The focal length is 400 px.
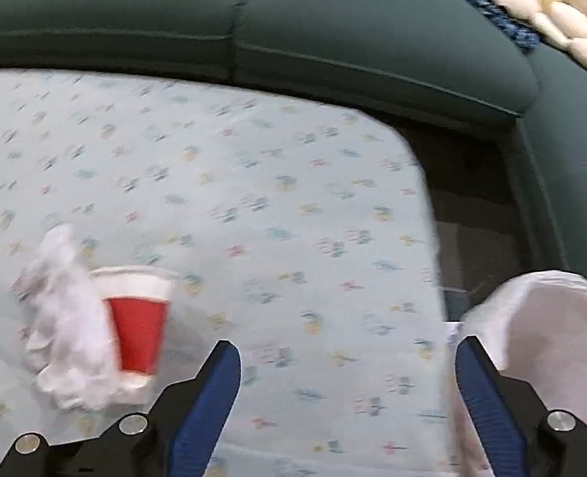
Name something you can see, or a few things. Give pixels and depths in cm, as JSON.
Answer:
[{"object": "dark green corner sofa", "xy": [344, 12], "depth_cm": 72.3}, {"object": "white liner", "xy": [564, 368], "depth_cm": 40.0}, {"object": "pale flowered cloth", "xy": [228, 220], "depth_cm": 34.5}, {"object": "red paper cup", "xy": [139, 321], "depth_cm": 23.7}, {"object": "flower pillow", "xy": [582, 0], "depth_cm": 88.4}, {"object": "crumpled white tissue", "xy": [64, 328], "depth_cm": 22.4}]

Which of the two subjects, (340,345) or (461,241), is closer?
(340,345)

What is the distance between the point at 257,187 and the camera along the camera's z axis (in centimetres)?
37.1

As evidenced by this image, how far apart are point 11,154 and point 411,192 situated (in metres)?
0.434

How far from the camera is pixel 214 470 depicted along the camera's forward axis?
0.777 ft

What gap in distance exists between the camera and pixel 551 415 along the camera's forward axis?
0.222 feet

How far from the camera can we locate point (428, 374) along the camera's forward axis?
300 millimetres

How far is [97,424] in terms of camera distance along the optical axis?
0.236 m

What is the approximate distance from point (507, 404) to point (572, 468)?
0.081 ft

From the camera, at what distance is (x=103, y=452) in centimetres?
6.9

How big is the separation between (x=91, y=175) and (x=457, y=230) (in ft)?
2.964

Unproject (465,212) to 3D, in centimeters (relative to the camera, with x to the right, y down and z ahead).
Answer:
(47.6, -7.3, 103.3)

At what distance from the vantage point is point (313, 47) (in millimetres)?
730

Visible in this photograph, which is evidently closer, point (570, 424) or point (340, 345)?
point (570, 424)

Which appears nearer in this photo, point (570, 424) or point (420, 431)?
point (570, 424)

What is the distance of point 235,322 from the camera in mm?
298

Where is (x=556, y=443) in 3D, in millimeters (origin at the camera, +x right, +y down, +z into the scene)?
(54, 44, 62)

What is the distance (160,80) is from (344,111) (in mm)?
224
